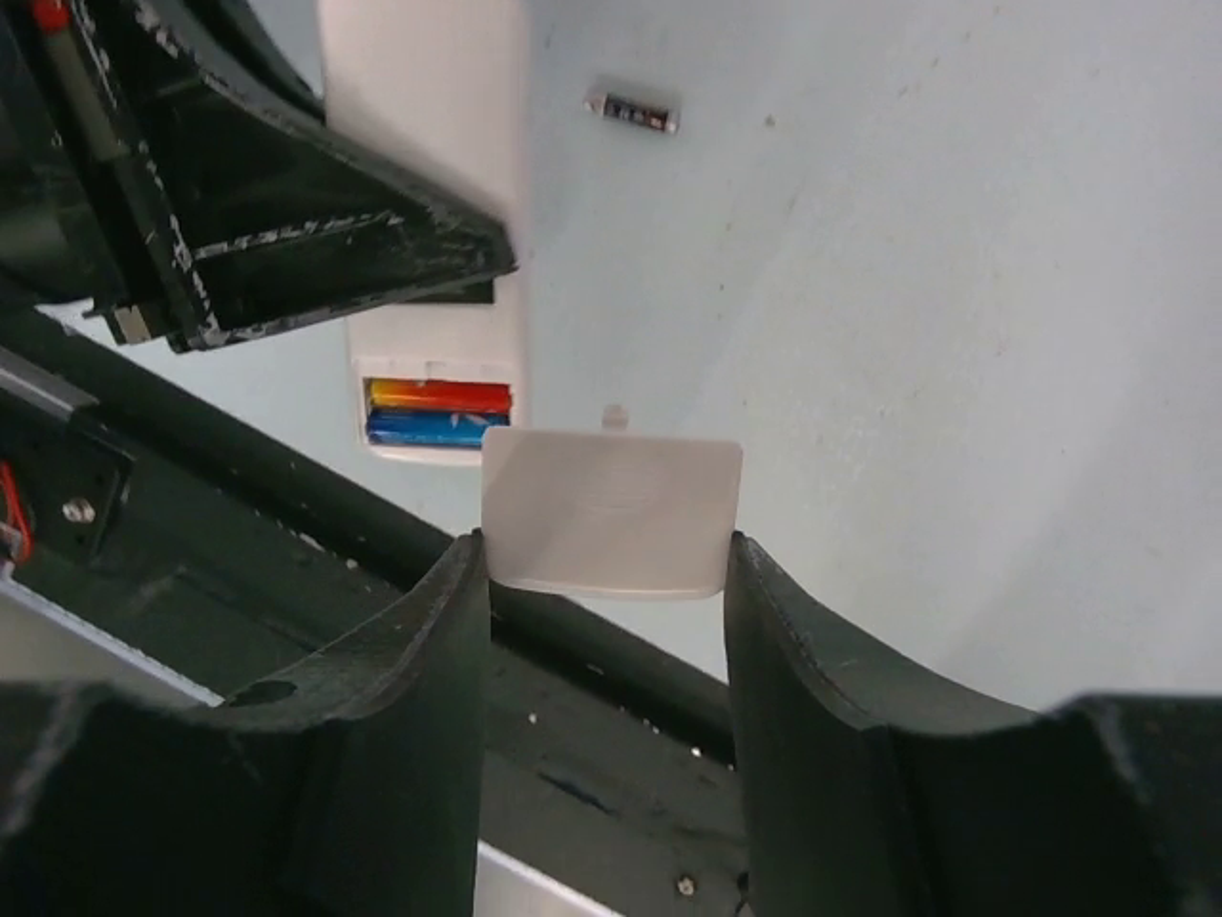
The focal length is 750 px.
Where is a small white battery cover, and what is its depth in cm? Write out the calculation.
Pixel: (608, 514)
Opposite edges: (484, 497), (736, 511)
Size in pixels = sqrt((736 - 484)^2 + (511 - 497)^2) = 252 px
True size: about 4.7 cm
Distance from the camera = focal length * true size / size in pixels = 750 * 4.7 / 252 = 14.0 cm
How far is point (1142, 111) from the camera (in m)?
0.305
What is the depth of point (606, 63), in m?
0.328
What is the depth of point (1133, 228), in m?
0.315
